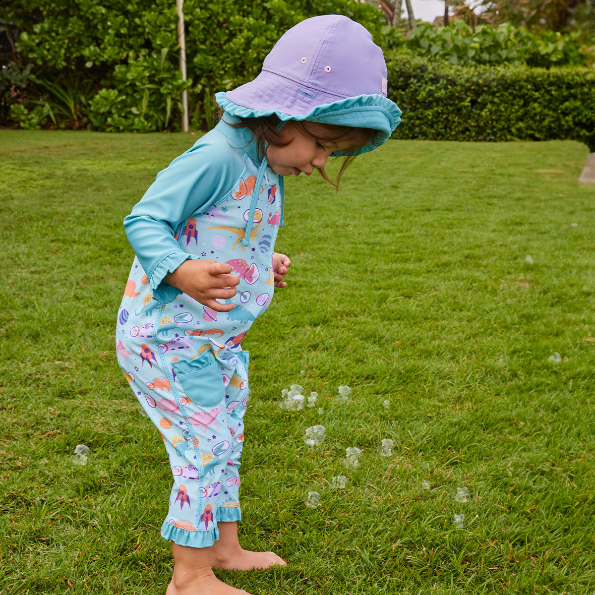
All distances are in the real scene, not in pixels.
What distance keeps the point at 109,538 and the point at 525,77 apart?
40.9 ft

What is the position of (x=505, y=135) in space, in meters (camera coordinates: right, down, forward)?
(4.34, -3.38, 12.14)

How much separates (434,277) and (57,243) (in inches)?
115

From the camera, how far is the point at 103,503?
196cm

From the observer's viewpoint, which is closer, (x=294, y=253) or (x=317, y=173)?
(x=294, y=253)

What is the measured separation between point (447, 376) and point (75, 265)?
272 cm

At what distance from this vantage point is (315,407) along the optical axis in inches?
102

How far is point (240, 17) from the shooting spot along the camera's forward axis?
1012 cm

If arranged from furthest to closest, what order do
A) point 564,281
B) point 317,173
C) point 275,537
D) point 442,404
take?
point 317,173, point 564,281, point 442,404, point 275,537

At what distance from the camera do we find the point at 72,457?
2.17 metres

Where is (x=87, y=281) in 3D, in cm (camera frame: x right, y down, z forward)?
(-141, -11, 390)

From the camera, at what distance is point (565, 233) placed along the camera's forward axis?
567cm

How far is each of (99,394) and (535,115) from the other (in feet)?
39.8

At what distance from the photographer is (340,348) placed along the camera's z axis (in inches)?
125

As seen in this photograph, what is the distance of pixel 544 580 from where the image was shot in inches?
69.1

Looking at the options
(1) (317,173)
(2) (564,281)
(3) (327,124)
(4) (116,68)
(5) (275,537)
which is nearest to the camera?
(3) (327,124)

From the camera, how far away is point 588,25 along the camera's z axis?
922 inches

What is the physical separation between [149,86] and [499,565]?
10.1 metres

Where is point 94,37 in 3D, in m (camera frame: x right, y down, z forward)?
(-3.64, -4.66, 10.44)

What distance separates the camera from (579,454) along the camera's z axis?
2357 mm

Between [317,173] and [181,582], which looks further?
[317,173]

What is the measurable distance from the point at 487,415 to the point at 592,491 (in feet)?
1.80

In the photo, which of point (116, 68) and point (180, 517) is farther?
point (116, 68)
